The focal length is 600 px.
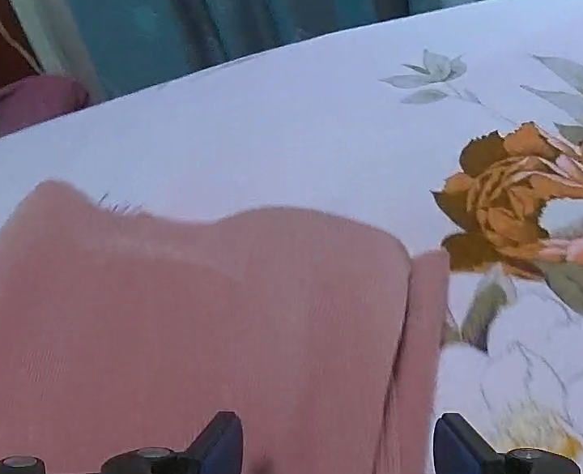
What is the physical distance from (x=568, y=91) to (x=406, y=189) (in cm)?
13.1

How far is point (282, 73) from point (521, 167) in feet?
0.726

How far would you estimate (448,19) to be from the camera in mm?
453

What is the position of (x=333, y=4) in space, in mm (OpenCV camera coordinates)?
(86, -512, 1261)

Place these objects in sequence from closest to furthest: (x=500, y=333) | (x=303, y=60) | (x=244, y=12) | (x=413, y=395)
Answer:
(x=413, y=395) → (x=500, y=333) → (x=303, y=60) → (x=244, y=12)

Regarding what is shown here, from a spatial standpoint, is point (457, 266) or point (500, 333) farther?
point (457, 266)

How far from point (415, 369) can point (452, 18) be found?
335mm

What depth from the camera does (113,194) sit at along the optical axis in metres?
0.417

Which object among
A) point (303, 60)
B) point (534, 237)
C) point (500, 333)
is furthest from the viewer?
point (303, 60)

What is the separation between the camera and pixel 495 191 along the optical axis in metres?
0.308

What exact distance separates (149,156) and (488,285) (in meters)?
0.274

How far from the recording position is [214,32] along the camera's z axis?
4.365 feet

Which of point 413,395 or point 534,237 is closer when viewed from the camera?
point 413,395

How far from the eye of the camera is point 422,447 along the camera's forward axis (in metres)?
0.187

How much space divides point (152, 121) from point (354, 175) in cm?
21.1

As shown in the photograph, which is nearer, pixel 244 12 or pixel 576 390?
pixel 576 390

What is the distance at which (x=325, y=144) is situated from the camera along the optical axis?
0.378 meters

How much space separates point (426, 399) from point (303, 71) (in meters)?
0.314

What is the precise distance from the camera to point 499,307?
0.839 feet

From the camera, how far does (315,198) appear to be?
342mm

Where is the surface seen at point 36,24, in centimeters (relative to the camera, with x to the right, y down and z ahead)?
(-65.0, -54.4, 137.6)

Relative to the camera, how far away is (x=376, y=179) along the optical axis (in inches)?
13.39

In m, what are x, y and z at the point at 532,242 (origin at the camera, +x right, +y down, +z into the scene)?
(0.116, 0.002, 0.276)
